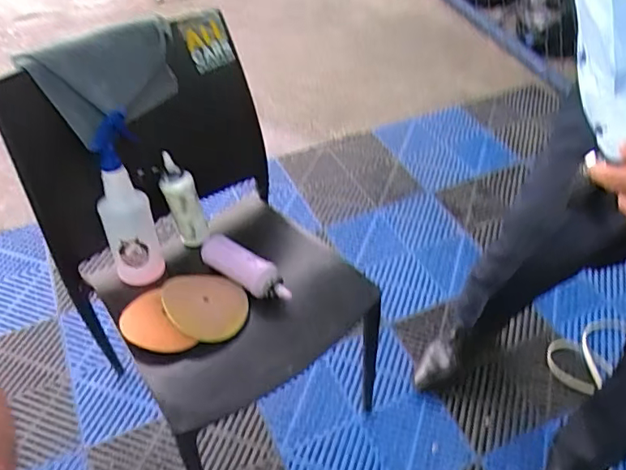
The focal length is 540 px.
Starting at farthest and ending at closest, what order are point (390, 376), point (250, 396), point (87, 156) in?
point (390, 376) > point (87, 156) > point (250, 396)

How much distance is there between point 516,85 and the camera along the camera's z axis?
2.698 meters

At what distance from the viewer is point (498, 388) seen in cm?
133.7

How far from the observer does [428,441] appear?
1.272 m

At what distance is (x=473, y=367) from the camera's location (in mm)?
1363

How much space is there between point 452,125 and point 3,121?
65.83 inches

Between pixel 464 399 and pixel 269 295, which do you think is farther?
pixel 464 399

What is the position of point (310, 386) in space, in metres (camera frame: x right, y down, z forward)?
(-0.007, 0.377, 1.353)

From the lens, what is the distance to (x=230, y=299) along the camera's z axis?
0.984 meters

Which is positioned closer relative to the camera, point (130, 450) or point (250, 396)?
point (250, 396)

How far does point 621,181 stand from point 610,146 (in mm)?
56

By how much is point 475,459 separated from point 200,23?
3.728 ft

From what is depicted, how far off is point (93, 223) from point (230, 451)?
2.057ft

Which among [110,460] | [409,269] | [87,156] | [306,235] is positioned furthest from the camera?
[409,269]

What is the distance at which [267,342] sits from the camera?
936 mm

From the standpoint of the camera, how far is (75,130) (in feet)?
3.081

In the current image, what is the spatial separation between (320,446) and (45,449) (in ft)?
2.141

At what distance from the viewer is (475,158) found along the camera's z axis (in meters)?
2.070

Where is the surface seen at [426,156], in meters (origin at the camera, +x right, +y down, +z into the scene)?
(0.424, -0.293, 2.032)

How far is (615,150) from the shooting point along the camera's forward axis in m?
0.562

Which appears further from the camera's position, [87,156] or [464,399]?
[464,399]

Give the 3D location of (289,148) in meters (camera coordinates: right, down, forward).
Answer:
(-0.116, -0.420, 2.640)

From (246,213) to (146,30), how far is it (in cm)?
42.6
